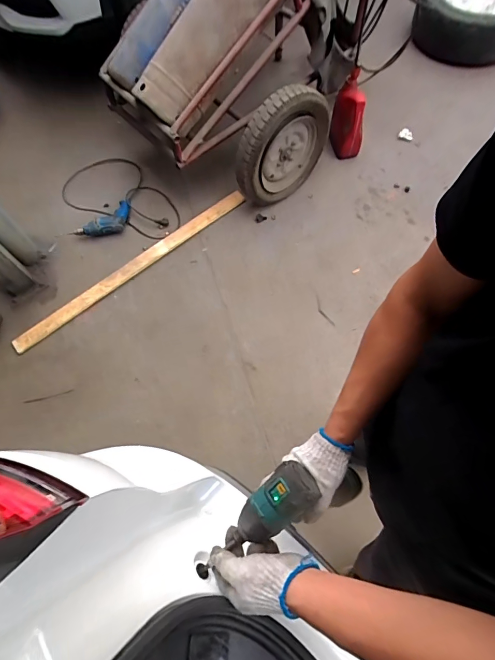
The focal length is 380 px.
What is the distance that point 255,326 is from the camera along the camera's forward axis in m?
1.512

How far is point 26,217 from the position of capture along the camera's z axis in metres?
1.573

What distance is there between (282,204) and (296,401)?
0.938 metres

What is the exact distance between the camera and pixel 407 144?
1.874 meters

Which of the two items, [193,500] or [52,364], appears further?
[52,364]

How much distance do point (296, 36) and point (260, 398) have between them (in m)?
2.223

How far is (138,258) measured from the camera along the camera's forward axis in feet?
5.417

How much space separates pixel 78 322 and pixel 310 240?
1.045 metres

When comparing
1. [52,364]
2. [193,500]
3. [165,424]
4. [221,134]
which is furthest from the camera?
[221,134]

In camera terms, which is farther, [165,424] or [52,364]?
[52,364]

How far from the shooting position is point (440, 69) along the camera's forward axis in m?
2.114

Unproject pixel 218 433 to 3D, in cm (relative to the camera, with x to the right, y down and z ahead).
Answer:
(-10.0, 35.1, 128.4)

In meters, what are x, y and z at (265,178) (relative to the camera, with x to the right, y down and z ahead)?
(0.079, -0.653, 1.627)

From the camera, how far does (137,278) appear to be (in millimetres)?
1611

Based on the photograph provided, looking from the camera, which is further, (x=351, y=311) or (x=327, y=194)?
(x=327, y=194)

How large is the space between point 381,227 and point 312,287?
0.444m

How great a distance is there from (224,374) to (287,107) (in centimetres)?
102.9

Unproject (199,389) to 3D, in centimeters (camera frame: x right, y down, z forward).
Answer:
(-17.8, 21.8, 139.0)

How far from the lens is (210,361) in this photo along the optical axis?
1.455 m

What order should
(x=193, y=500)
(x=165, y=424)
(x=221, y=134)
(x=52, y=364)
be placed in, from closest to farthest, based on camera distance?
(x=193, y=500) < (x=165, y=424) < (x=52, y=364) < (x=221, y=134)

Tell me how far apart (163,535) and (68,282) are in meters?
1.411

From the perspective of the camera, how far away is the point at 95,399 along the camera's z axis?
1355 mm

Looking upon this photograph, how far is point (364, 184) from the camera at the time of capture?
1780mm
